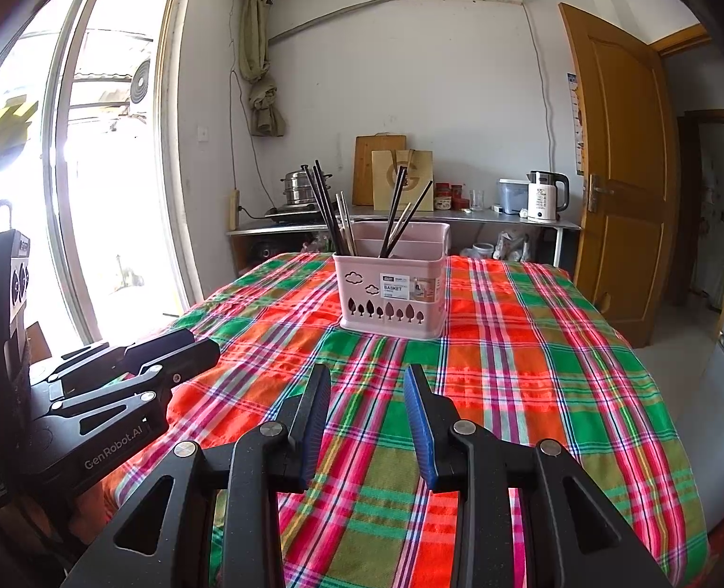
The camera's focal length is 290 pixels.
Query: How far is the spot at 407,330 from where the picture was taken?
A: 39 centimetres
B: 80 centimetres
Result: A
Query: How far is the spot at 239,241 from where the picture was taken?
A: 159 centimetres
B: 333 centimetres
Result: A
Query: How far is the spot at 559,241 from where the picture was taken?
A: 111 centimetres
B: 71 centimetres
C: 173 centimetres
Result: A
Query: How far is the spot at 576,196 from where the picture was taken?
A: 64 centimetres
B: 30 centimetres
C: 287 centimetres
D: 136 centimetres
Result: D
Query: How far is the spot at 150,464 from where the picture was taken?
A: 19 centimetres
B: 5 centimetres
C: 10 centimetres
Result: A
